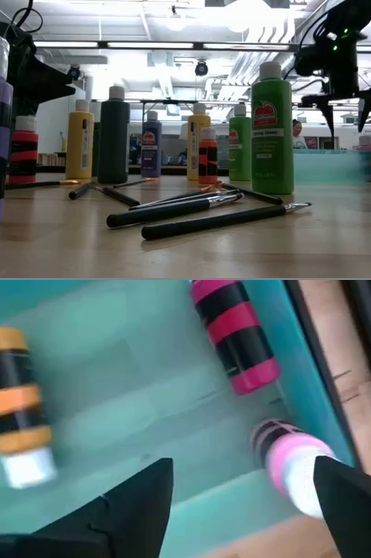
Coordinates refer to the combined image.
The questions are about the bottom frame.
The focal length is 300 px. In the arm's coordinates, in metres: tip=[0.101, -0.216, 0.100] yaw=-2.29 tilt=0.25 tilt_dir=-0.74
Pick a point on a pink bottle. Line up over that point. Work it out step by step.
Pink bottle: pixel (290, 458)
Spot straight below the gripper: (234, 424)
Offset right in the image: about 0.022 m
Offset up in the image: about -0.004 m
Image right, in the arm's axes = (cos(yaw), sin(yaw)) = (cos(-2.29), sin(-2.29)) = (-0.659, -0.752)
Image up, in the arm's axes = (-sin(yaw), cos(yaw)) = (0.752, -0.659)
Move = offset right * image right + offset up * image up = 0.022 * (-0.659, -0.752) + (-0.004) * (0.752, -0.659) = (-0.018, -0.014) m
New position = tip + move = (0.101, -0.216) + (-0.018, -0.014) = (0.083, -0.230) m
Length of the move = sqrt((-0.018)^2 + (-0.014)^2) = 0.023 m
Lined up already (within 0.02 m)? 0.023 >= 0.02, so no
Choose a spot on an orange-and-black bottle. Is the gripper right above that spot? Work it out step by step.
Orange-and-black bottle: pixel (5, 401)
Spot straight below the gripper: (234, 424)
Offset right in the image: about -0.139 m
Offset up in the image: about 0.019 m
Image right, in the arm's axes = (cos(yaw), sin(yaw)) = (cos(-2.29), sin(-2.29)) = (-0.659, -0.752)
Image up, in the arm's axes = (-sin(yaw), cos(yaw)) = (0.752, -0.659)
Move = offset right * image right + offset up * image up = -0.139 * (-0.659, -0.752) + 0.019 * (0.752, -0.659) = (0.106, 0.092) m
New position = tip + move = (0.101, -0.216) + (0.106, 0.092) = (0.207, -0.124) m
Length of the move = sqrt(0.106^2 + 0.092^2) = 0.140 m
Lined up (within 0.02 m)? 0.140 >= 0.02, so no
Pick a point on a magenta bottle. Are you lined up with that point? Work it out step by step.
Magenta bottle: pixel (233, 328)
Spot straight below the gripper: (234, 424)
Offset right in the image: about -0.003 m
Offset up in the image: about 0.063 m
Image right, in the arm's axes = (cos(yaw), sin(yaw)) = (cos(-2.29), sin(-2.29)) = (-0.659, -0.752)
Image up, in the arm's axes = (-sin(yaw), cos(yaw)) = (0.752, -0.659)
Move = offset right * image right + offset up * image up = -0.003 * (-0.659, -0.752) + 0.063 * (0.752, -0.659) = (0.049, -0.039) m
New position = tip + move = (0.101, -0.216) + (0.049, -0.039) = (0.150, -0.255) m
Length of the move = sqrt(0.049^2 + (-0.039)^2) = 0.063 m
Lined up (within 0.02 m)? 0.063 >= 0.02, so no
